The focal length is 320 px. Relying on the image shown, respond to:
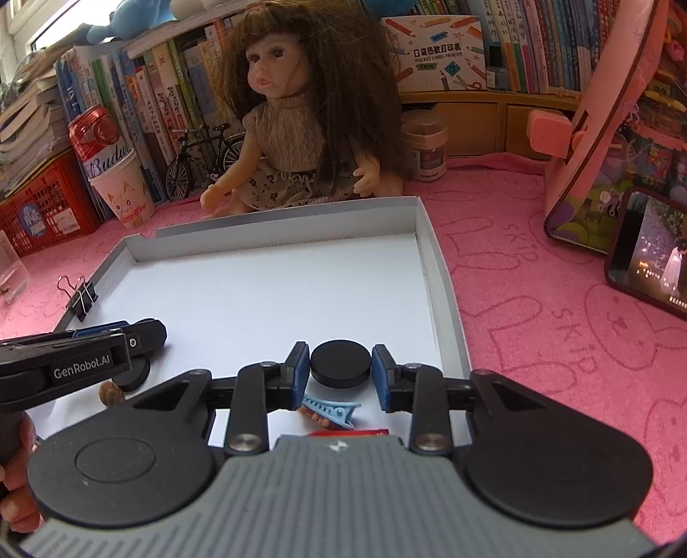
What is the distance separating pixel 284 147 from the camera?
306mm

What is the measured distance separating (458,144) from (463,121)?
3.1 centimetres

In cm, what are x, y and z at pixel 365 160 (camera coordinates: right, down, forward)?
(2.3, -10.3, 27.7)

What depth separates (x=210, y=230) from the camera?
27.6cm

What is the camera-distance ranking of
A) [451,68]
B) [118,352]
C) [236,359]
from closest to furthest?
1. [118,352]
2. [236,359]
3. [451,68]

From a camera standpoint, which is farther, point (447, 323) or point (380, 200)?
point (380, 200)

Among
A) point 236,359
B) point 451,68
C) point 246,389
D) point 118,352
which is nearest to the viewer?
point 246,389

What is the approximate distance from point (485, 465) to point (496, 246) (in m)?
0.227

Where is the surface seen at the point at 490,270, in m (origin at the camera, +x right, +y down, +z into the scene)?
(0.113, -0.002, 0.221)

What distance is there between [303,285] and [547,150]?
23.9cm

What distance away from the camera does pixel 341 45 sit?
8.61 inches

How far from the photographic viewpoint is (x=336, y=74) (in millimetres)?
236

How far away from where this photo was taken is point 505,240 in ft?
0.803

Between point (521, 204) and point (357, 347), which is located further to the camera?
point (521, 204)

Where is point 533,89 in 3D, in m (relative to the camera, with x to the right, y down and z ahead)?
(0.253, -0.240, 0.311)

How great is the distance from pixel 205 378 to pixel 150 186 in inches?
17.55

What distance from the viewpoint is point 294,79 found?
0.248 metres

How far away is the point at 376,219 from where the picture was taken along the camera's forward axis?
0.847 ft

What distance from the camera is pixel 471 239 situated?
25.2cm

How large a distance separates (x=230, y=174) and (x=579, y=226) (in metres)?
0.335

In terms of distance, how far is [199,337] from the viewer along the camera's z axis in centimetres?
21.2

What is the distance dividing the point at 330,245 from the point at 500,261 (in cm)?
13.9

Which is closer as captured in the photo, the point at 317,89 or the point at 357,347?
the point at 357,347
